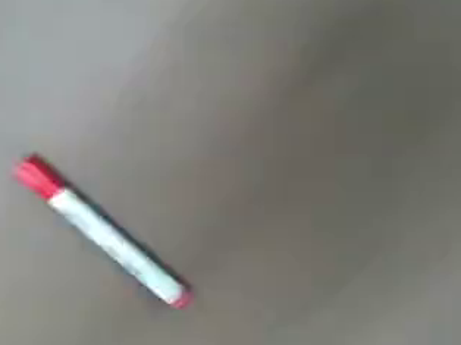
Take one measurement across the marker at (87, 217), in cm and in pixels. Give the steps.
Actual span ≈ 14.7 cm
Endpoints: (22, 162), (189, 303)
Span in pixels = √((189 - 22)² + (303 - 162)²) = 219 px
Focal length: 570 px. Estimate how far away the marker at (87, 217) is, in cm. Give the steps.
Depth = focal length × actual span / span in pixels = 570 × 14.7 / 219 = 38.3 cm
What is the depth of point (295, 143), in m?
0.365
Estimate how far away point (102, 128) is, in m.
0.362
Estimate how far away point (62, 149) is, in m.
0.366
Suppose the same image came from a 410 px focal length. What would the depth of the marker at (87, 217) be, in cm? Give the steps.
Depth = focal length × actual span / span in pixels = 410 × 14.7 / 219 = 27.5 cm
